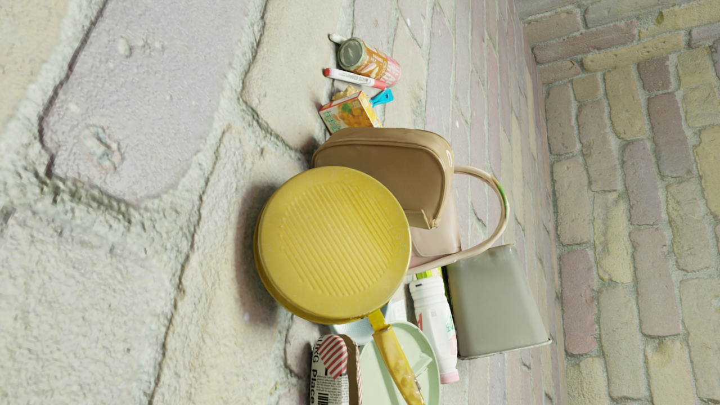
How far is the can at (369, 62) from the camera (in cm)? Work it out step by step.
Edges: (338, 48), (400, 73)
Real span ≈ 12.2 cm
Span in the image = √((400 − 338)² + (73 − 48)²) = 67 px
Focal length ≈ 520 px
Depth = focal length × real span ÷ span in the image = 520 × 12.2 ÷ 67 = 94.7 cm
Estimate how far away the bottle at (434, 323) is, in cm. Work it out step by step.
Edges: (425, 277), (448, 384)
Real span ≈ 20.8 cm
Span in the image = √((448 − 425)² + (384 − 277)²) = 109 px
Depth = focal length × real span ÷ span in the image = 520 × 20.8 ÷ 109 = 99.2 cm
